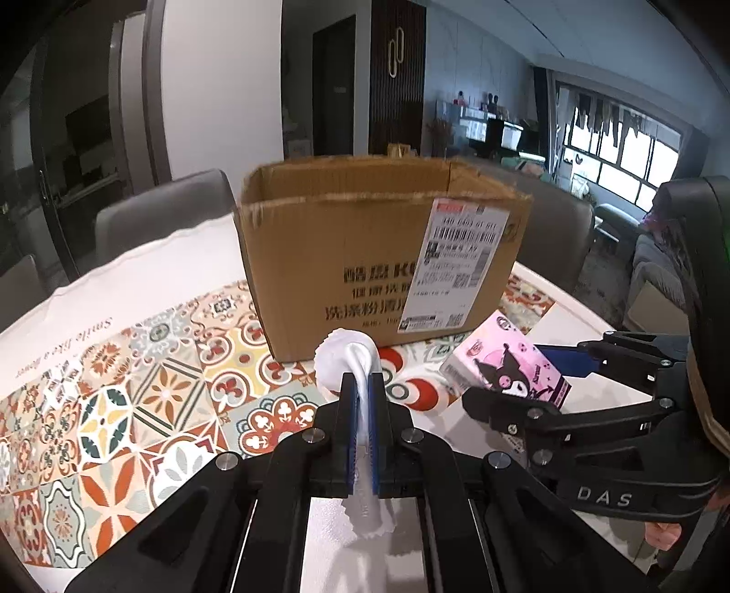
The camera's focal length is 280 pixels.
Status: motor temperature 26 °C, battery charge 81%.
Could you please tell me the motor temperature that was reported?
26 °C

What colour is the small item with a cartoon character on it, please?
It is mainly pink, with a black and white cartoon character.

Compute the depth of the spot at column 294, row 201 in camera coordinates.
15.4 cm.

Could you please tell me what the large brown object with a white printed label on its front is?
A cardboard box

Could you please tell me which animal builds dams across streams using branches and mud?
The beaver

How far does the camera sit from the spot seen at column 351, row 361?
11.9 cm.

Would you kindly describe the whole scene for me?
This is an indoor home scene with a table covered by a colourful patterned cloth. A brown cardboard box stands on the table, and black grippers are in the foreground, with a white item between the jaws of one and a pink item by the other. Chairs, dark doors and a bright window can be seen in the background.

